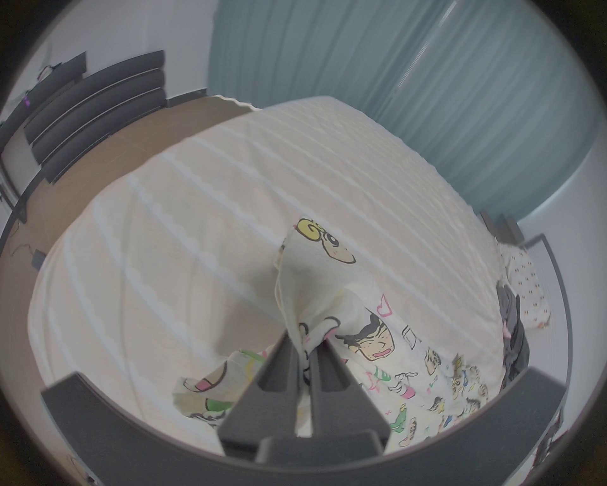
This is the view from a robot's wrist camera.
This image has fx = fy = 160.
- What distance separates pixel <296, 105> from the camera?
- 20.3 inches
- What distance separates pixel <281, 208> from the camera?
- 9.7 inches
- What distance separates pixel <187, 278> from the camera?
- 6.1 inches
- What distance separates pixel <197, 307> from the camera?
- 5.7 inches
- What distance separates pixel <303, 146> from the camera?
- 14.2 inches
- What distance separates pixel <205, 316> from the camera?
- 5.7 inches
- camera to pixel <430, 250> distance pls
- 13.4 inches
